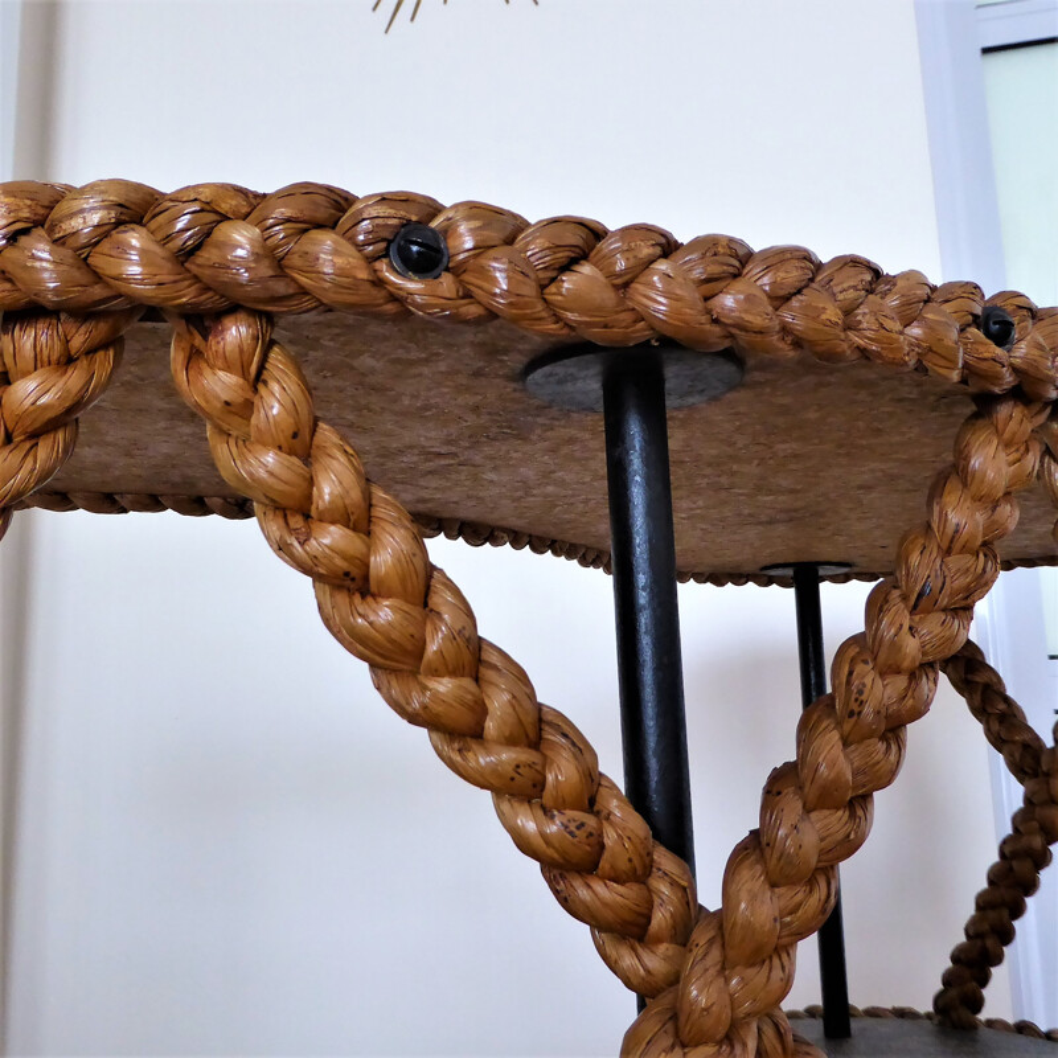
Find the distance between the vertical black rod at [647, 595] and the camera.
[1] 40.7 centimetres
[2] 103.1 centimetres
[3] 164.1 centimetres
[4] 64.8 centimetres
4
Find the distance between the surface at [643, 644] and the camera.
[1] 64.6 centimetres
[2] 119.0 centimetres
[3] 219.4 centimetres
1
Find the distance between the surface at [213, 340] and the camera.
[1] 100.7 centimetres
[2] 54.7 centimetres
2
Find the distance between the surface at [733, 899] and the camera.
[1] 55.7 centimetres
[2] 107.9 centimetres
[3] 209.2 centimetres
1
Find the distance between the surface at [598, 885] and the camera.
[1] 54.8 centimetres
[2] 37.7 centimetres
1
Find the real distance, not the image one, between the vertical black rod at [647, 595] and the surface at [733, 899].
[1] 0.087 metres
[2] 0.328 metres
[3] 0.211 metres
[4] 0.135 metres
4
